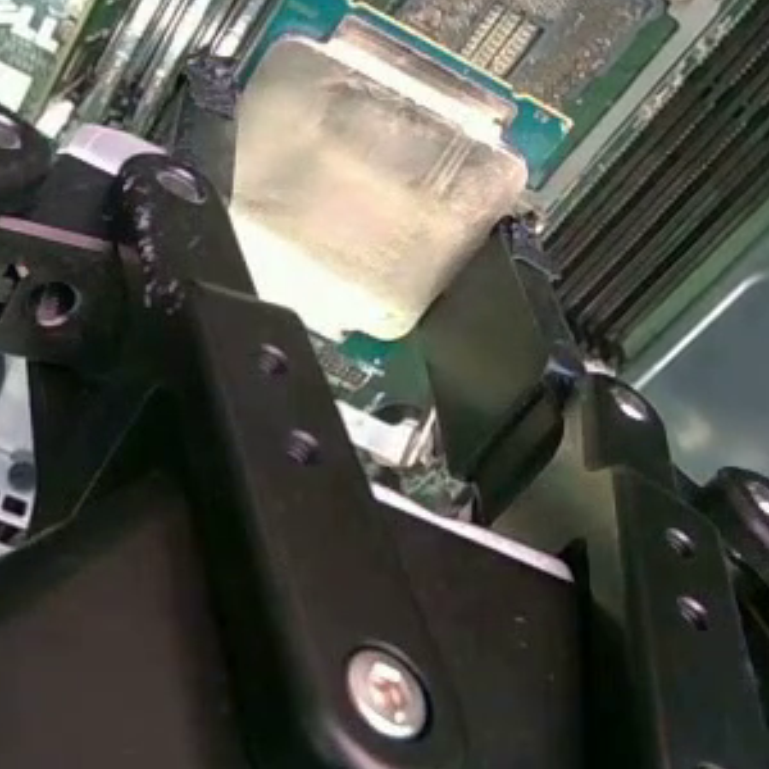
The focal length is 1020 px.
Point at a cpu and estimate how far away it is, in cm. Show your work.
Location: (367, 180)
Edge pixels: (237, 107), (478, 244)
Apparent size = √((478 - 237)² + (244 - 107)²) = 277 px
True size ≈ 4.1 cm
Distance from the camera = focal length · true size / apparent size = 1020 · 4.1 / 277 = 15.1 cm
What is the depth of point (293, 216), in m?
0.148
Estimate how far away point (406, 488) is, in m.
0.316
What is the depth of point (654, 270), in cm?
26.6
